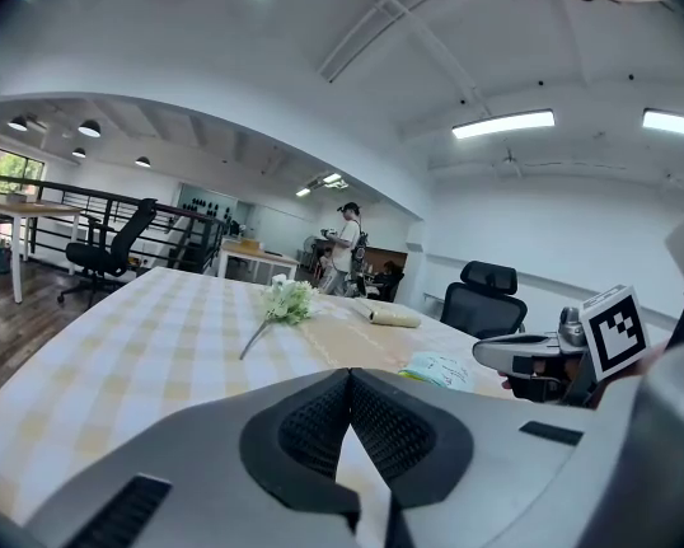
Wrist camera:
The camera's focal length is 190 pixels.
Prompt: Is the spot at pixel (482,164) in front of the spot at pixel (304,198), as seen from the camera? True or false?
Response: True.

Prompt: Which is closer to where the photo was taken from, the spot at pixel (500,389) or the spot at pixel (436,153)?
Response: The spot at pixel (500,389).

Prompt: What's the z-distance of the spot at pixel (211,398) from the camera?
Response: 0.17 m.

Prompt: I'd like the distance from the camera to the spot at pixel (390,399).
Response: 0.08 m.

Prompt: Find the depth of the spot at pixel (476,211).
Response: 3.09 m.

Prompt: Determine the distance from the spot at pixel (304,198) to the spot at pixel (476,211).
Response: 4.65 m.

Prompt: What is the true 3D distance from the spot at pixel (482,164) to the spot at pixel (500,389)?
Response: 3.94 m.

